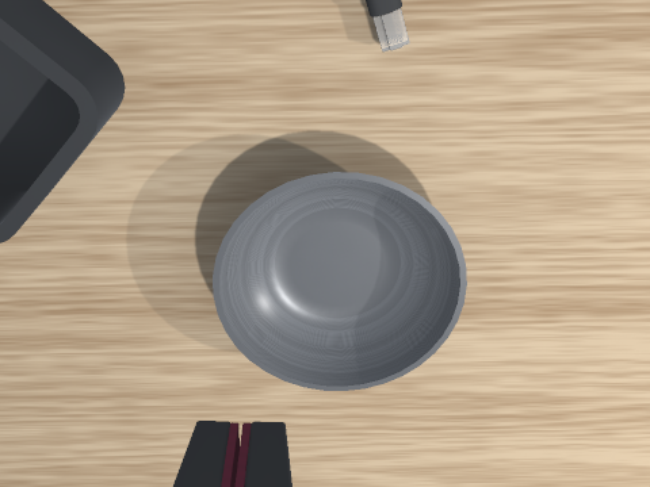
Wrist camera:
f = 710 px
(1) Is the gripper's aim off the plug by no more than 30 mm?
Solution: no
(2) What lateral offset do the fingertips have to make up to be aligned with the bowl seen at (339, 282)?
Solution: 24 mm right
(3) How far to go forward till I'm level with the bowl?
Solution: 218 mm
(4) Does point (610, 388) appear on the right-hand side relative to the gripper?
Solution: yes
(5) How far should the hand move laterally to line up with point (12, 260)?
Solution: 137 mm left
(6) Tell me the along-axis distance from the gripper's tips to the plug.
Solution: 213 mm
